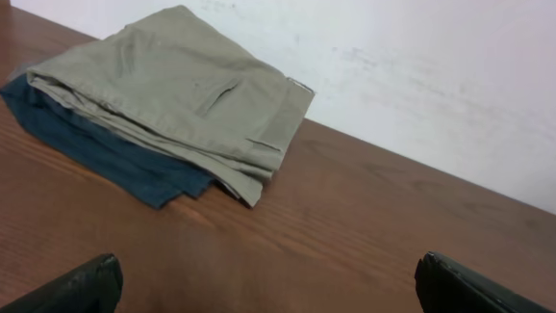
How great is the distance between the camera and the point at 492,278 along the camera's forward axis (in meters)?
0.401

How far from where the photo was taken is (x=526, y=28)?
0.489 metres

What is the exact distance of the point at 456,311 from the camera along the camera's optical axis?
0.253 feet

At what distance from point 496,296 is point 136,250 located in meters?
0.254

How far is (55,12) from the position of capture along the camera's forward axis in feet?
1.782

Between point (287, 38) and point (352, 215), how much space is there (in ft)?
1.020

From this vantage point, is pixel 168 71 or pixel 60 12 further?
pixel 60 12

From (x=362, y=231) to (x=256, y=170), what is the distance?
0.155 metres

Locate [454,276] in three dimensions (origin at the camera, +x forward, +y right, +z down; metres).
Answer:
(0.079, 0.044, 0.030)

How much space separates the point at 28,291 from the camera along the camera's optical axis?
0.663 feet

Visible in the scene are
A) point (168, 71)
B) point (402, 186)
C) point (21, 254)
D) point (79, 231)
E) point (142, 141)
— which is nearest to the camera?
point (21, 254)

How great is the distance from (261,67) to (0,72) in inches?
13.18

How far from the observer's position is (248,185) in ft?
1.106

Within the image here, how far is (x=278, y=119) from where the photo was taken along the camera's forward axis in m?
0.416

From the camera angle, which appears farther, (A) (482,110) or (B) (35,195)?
(A) (482,110)

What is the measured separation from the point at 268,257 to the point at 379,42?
1.307 feet

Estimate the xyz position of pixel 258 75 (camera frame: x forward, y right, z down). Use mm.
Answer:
(449, -29, -116)

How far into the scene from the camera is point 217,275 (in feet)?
0.869

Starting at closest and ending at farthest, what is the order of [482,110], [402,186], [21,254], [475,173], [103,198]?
1. [21,254]
2. [103,198]
3. [402,186]
4. [482,110]
5. [475,173]

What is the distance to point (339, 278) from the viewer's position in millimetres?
311

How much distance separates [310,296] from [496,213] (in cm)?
45.5

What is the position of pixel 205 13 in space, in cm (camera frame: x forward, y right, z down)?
(51.8, -12.1, -23.7)

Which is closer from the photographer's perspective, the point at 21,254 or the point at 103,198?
the point at 21,254
